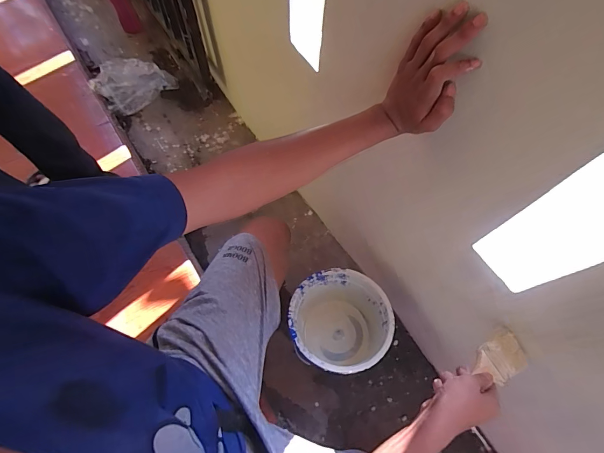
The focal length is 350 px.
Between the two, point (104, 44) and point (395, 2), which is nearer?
point (395, 2)

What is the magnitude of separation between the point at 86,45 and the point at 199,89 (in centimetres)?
59.9

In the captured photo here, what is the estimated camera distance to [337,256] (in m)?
1.052

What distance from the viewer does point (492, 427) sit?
0.824 m

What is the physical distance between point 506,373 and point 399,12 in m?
0.566

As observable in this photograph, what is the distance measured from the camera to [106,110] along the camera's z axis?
1.305 meters

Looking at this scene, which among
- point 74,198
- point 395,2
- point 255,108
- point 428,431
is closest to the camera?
point 74,198

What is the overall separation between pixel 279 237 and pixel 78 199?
613 millimetres

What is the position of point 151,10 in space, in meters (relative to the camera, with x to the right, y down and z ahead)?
(-0.655, -0.938, 1.504)

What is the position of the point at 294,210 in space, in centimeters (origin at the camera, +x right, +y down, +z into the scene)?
(-2.5, -5.2, 112.7)

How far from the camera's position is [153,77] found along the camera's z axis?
1328 millimetres

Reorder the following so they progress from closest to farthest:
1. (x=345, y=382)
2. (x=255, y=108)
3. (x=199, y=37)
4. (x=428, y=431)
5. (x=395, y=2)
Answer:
(x=428, y=431) → (x=395, y=2) → (x=345, y=382) → (x=199, y=37) → (x=255, y=108)

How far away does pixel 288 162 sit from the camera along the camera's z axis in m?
0.423

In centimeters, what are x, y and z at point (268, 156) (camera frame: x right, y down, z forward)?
(-3.9, -8.4, 41.3)

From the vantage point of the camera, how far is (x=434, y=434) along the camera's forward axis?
415 millimetres

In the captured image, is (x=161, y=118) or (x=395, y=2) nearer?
(x=395, y=2)

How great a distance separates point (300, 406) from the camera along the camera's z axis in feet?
2.912

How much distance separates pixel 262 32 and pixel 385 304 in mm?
922

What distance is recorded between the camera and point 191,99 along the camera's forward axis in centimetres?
137.6

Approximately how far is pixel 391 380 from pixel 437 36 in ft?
2.679

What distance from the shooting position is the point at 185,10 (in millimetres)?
1108

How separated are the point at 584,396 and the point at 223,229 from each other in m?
0.932

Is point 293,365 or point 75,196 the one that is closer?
point 75,196
